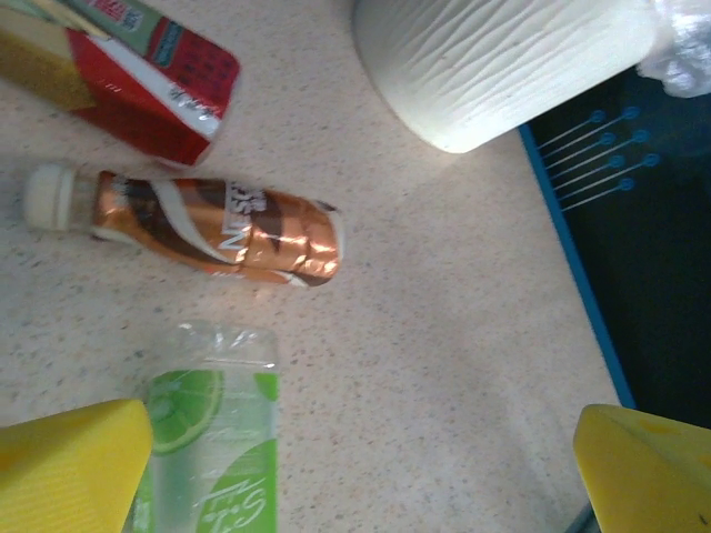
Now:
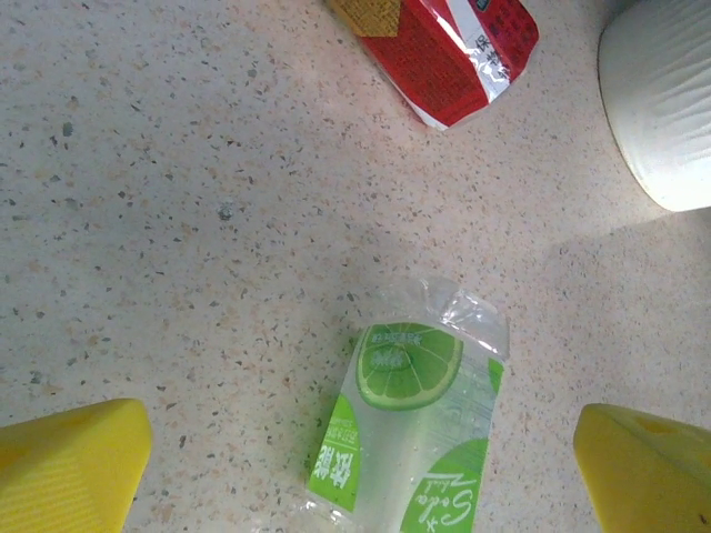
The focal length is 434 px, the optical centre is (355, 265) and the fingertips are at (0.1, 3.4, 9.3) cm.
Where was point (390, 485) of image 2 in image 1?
[176, 518]
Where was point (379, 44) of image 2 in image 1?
[88, 114]
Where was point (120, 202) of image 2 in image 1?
out of view
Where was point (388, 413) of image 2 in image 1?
[165, 458]
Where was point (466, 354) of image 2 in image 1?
[228, 380]
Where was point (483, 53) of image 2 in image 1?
[181, 103]
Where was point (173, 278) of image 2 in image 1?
out of view
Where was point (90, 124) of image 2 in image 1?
out of view
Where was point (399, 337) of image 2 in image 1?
[166, 386]
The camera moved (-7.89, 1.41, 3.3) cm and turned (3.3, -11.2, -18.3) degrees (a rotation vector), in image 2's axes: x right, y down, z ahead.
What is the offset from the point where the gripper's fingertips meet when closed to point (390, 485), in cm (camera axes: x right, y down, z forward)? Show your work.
Match in image 1: (176, 518)
Lens distortion: small
Corrected for the turn = (176, 518) rotated by (-3.3, 11.2, 18.3) degrees = (195, 478)
Disparity in x = 195 - 390 = -195 px
Pixels from centre = 195 - 355 = -160 px
Depth = (focal length · move right - pixels from centre · move ahead) / disparity = (434 · (-7.89) - (-160) · 3.3) / (-195) = (-3424.26 - (-528)) / (-195) = -2896.26 / (-195) = 14.9 cm
Right of the camera = (x - centre x) · depth / focal length = (390 - 355) · 14.9 / 434 = 1.2 cm
Down from the camera = (y - centre y) · depth / focal length = (485 - 265) · 14.9 / 434 = 7.6 cm
From the fingertips = (right, down, depth) - fingertips = (1.2, 7.6, 14.9) - (0.1, 3.4, 9.3) = (1.1, 4.2, 5.6) cm
Between the fingers? no
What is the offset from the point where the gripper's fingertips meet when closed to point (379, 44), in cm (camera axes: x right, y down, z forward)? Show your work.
Match in image 1: (88, 114)
Lens distortion: small
Corrected for the turn = (88, 114) rotated by (-3.3, 11.2, 18.3) degrees = (245, 97)
Disparity in x = 245 - 379 = -134 px
Pixels from centre = 245 - 355 = -110 px
Depth = (focal length · move right - pixels from centre · move ahead) / disparity = (434 · (-7.89) - (-110) · 3.3) / (-134) = (-3424.26 - (-363)) / (-134) = -3061.26 / (-134) = 22.8 cm
Right of the camera = (x - centre x) · depth / focal length = (379 - 355) · 22.8 / 434 = 1.3 cm
Down from the camera = (y - centre y) · depth / focal length = (44 - 265) · 22.8 / 434 = -11.6 cm
From the fingertips = (right, down, depth) - fingertips = (1.3, -11.6, 22.8) - (0.1, 3.4, 9.3) = (1.2, -15.0, 13.5) cm
Between the fingers? no
